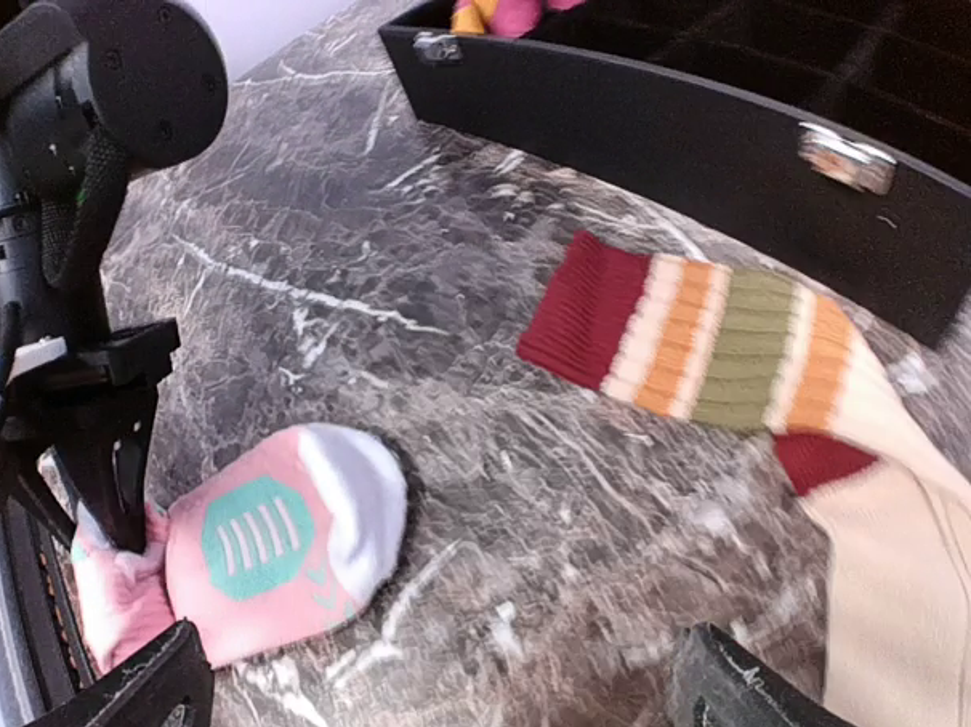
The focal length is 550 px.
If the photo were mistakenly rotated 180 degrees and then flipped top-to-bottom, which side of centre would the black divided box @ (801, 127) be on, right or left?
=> left
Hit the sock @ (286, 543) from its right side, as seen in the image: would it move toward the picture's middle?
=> no
